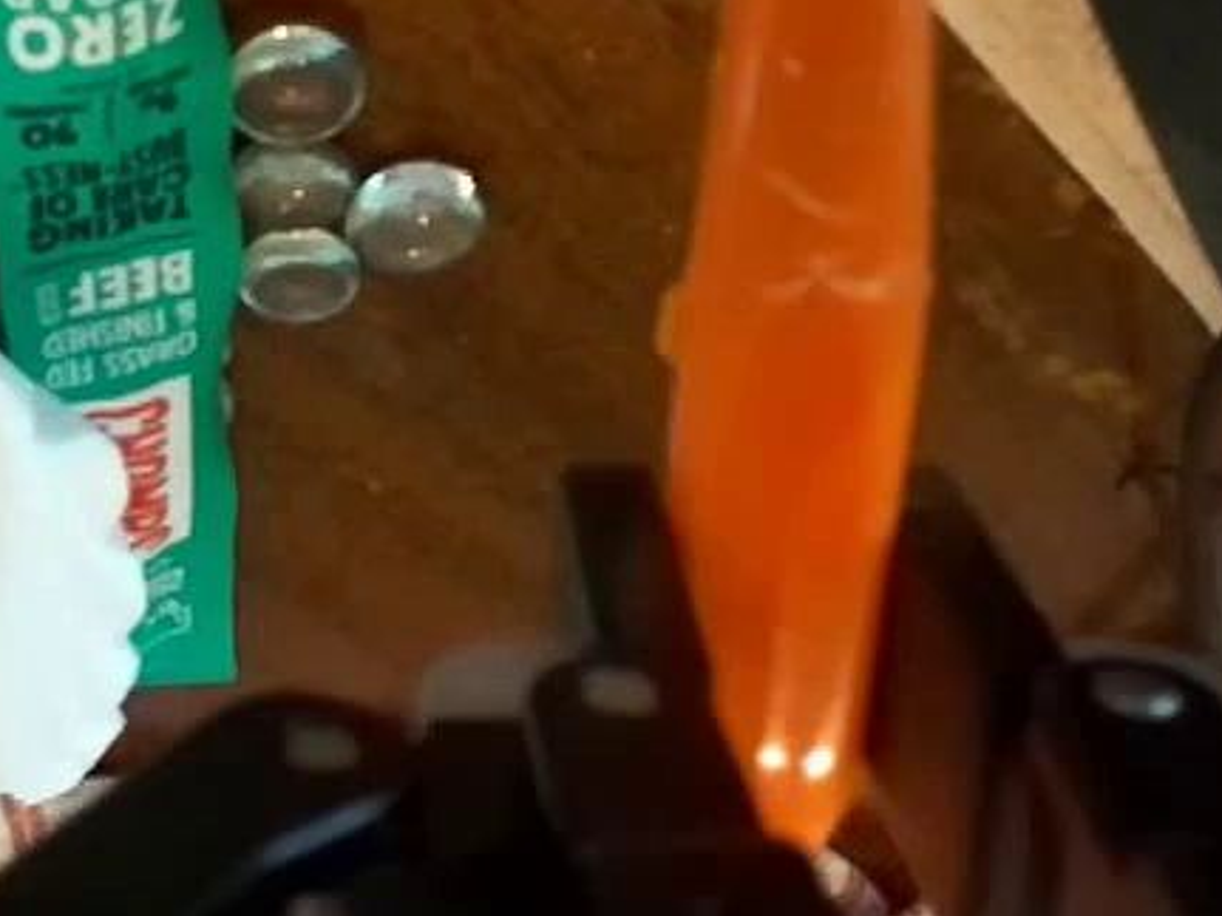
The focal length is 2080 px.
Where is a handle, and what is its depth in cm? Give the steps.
Pixel: (789, 330)
Edge pixels: (661, 323), (920, 357)
Apparent size = sqrt((920 - 661)^2 + (357 - 323)^2) = 261 px
Physical size: about 1.9 cm
Depth = focal length * physical size / apparent size = 2080 * 1.9 / 261 = 15.1 cm
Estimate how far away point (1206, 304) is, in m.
0.315
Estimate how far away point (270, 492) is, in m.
0.353
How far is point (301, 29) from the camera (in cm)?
26.6
